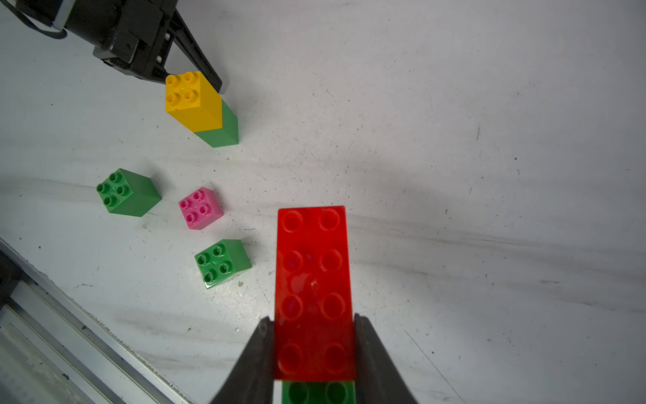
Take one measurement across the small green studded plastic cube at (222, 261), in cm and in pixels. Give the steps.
Actual size ≈ 3.2 cm
Edge pixels: (213, 244), (230, 277)
Size in the image = sqrt((230 - 213)^2 + (277 - 244)^2) = 37 px
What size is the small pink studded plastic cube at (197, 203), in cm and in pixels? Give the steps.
Actual size ≈ 3.5 cm
Edge pixels: (193, 192), (207, 224)
Size in the image = sqrt((207 - 193)^2 + (224 - 192)^2) = 35 px
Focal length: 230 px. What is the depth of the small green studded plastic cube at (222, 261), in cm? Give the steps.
Distance = focal length * actual size / size in the image = 230 * 3.2 / 37 = 19.9 cm
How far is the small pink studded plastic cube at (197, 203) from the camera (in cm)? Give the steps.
Distance = focal length * actual size / size in the image = 230 * 3.5 / 35 = 23.0 cm
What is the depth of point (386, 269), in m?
0.228
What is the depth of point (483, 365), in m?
0.207
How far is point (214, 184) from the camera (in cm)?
26.1
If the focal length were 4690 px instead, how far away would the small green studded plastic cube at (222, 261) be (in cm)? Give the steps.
Distance = focal length * actual size / size in the image = 4690 * 3.2 / 37 = 405.6 cm
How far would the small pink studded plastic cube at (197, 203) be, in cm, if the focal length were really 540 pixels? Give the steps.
Distance = focal length * actual size / size in the image = 540 * 3.5 / 35 = 54.0 cm
